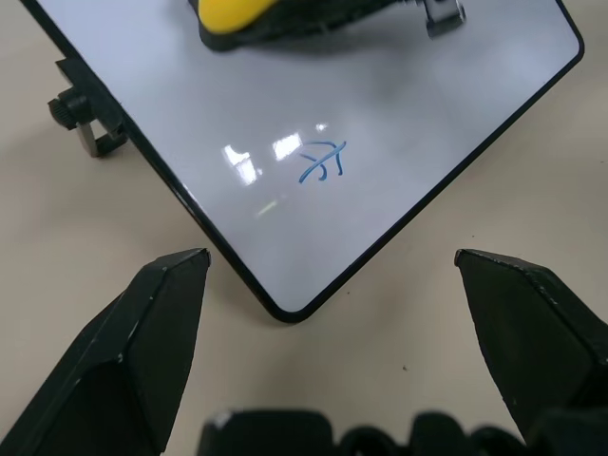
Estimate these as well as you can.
Please estimate how far pixel (443, 157) lies from the small blue drawing near (320, 162). Report lengths in centimetres. Round it. Reply in plain English.
Around 7 cm, point to point.

Tell me the distance between the camera and the small blue drawing near (320, 162). Report lengths in centimetres. Round it. Reply in plain English.
About 17 cm from the camera.

What's the distance to pixel (443, 157) from the camera position (centimetres)? Round it. Reply in plain English.
It's about 20 cm away.

